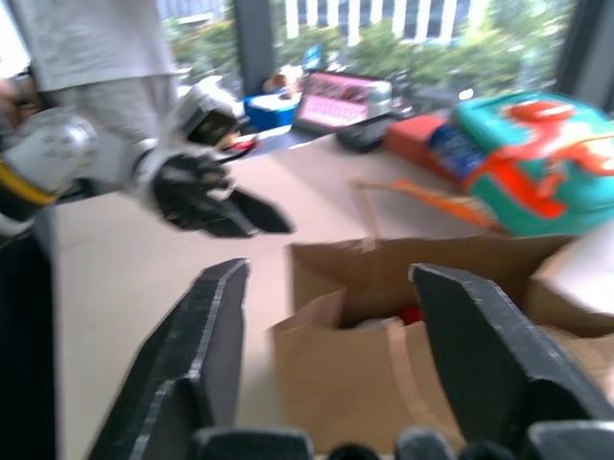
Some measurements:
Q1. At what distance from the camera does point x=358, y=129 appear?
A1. The camera is 0.783 m from point x=358, y=129.

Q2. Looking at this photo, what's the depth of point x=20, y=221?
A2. That's 0.328 m.

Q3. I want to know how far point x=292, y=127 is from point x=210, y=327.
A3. Around 1.240 m.

